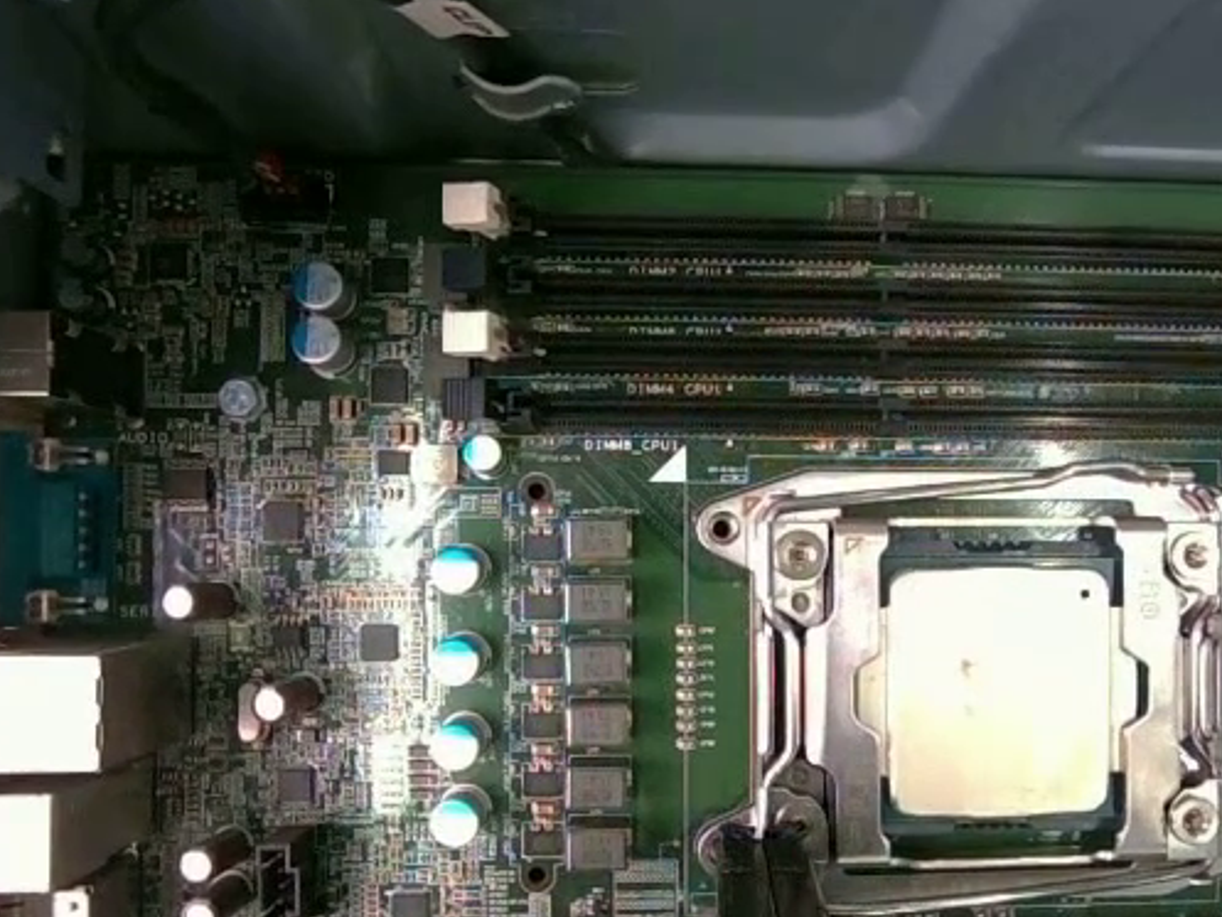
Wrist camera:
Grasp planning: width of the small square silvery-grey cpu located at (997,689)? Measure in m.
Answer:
0.039m
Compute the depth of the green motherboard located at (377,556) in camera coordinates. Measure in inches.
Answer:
6.7in
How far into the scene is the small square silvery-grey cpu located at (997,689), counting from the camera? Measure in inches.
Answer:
6.6in
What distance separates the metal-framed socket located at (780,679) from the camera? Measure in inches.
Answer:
6.7in
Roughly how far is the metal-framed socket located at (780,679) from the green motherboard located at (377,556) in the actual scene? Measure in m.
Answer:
0.073m
